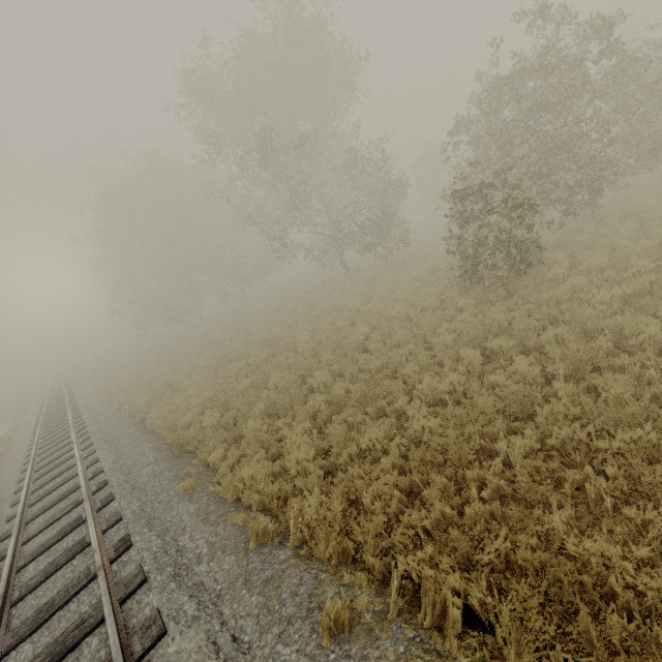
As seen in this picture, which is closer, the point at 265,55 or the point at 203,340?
the point at 265,55

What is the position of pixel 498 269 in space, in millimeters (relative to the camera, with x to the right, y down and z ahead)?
(5189, -1912, 10281)

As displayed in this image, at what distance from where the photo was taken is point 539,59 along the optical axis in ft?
34.4

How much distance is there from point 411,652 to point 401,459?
2562 mm

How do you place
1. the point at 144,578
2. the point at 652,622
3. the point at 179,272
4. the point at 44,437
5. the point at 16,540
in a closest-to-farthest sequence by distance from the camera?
the point at 652,622 < the point at 144,578 < the point at 16,540 < the point at 44,437 < the point at 179,272

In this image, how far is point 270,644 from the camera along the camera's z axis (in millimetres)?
3693

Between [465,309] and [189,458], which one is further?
[465,309]

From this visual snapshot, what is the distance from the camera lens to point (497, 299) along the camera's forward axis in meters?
10.1

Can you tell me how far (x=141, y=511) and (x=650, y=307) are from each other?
11229 millimetres

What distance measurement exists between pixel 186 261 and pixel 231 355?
768 inches

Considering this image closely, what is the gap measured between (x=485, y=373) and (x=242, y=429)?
6397mm

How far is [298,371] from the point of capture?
36.3 feet

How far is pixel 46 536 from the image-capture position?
7.76 m

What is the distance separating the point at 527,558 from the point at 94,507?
355 inches

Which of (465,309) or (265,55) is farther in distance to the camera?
(265,55)

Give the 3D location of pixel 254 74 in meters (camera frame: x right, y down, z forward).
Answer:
(-4.59, -15.46, 19.98)

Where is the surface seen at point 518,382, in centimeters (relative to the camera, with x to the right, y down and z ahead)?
(368, 100, 649)

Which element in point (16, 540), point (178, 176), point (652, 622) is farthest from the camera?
point (178, 176)

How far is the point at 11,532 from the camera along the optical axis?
8.57m

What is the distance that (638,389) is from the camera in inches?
194

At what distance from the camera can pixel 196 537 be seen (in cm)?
579

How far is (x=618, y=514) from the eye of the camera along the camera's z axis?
3.90 m

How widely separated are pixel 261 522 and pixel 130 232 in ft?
111
